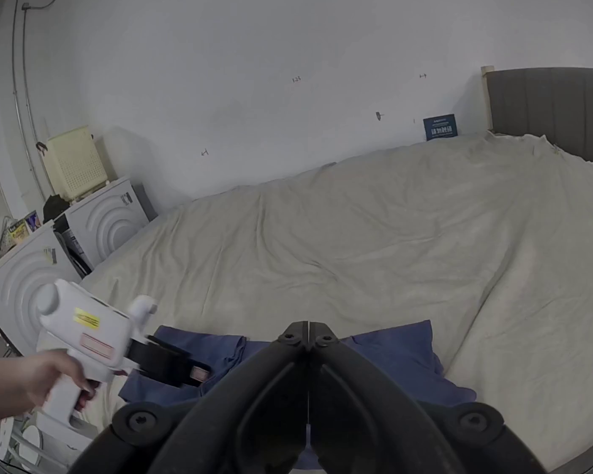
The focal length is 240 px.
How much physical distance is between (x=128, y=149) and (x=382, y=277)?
1.79 m

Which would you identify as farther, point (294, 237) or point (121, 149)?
point (121, 149)

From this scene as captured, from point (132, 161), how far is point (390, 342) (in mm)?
1833

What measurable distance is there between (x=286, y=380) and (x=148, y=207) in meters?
1.87

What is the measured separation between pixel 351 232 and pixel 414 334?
0.29 meters

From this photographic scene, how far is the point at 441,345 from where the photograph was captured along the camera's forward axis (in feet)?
0.78

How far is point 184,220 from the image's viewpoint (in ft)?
3.40

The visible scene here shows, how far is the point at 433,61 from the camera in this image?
80.1 centimetres

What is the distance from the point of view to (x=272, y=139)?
1163 millimetres

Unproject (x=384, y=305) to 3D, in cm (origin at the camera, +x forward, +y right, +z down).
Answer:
(32.6, 12.7, 10.2)

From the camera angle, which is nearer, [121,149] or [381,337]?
[381,337]

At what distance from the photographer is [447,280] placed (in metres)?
0.31

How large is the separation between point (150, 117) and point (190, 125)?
33.5 centimetres

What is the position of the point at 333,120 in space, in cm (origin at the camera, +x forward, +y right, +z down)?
(106.0, 17.8, -56.1)

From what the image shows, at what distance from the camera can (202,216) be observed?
99.5 cm

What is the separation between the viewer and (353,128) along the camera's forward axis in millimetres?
1059

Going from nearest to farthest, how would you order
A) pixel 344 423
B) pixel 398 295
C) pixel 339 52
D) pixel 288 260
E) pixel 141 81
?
1. pixel 344 423
2. pixel 398 295
3. pixel 288 260
4. pixel 339 52
5. pixel 141 81

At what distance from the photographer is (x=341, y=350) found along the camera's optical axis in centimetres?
8.4

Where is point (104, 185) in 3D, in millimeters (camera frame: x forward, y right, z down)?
(1324, -1370, -330)

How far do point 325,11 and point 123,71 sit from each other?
133.0cm

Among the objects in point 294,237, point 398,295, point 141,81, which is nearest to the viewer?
point 398,295

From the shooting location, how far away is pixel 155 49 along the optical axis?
3.171 feet
